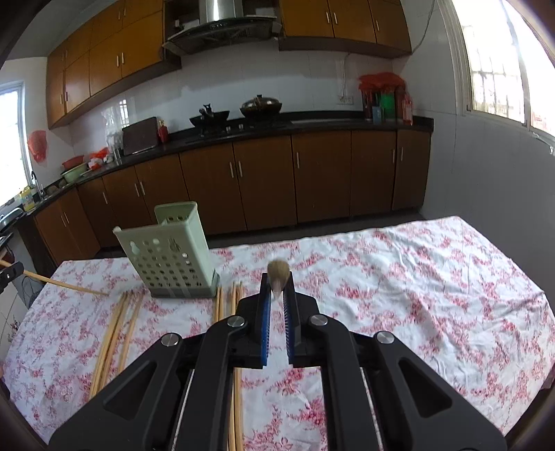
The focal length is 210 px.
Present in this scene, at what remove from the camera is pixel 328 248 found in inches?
16.37

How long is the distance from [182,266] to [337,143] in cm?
133.9

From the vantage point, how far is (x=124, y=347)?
0.740 feet

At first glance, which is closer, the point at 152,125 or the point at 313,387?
the point at 313,387

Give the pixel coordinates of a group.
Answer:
(233, 300)

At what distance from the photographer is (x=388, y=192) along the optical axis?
154.5 centimetres

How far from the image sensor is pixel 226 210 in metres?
1.53

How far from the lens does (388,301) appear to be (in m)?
0.28

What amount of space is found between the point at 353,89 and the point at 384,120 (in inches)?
17.77

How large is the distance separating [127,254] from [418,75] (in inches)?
85.84

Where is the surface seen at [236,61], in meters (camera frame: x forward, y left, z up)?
(1.459, 0.356, 1.445)

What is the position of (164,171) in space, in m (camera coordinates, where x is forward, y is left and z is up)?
(1.337, 0.794, 0.379)

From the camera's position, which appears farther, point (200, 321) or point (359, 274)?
point (359, 274)

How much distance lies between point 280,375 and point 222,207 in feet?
4.61

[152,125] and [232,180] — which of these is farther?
[152,125]

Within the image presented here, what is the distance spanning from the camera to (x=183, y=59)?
138.1 cm

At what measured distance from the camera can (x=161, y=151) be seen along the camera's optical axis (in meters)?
1.28

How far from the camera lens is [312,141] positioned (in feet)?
4.36
